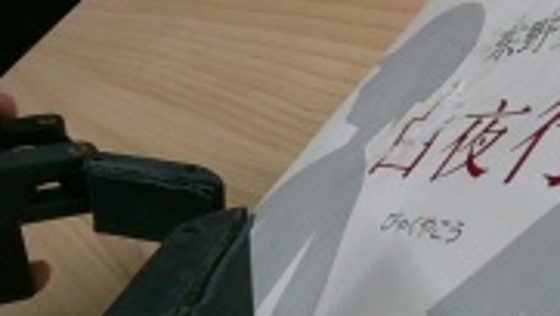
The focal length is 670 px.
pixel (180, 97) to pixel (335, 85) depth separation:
66 millimeters
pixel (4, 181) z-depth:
196 millimeters
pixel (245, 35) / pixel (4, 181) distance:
163 millimeters
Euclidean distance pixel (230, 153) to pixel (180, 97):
67 millimeters
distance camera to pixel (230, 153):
274 millimeters
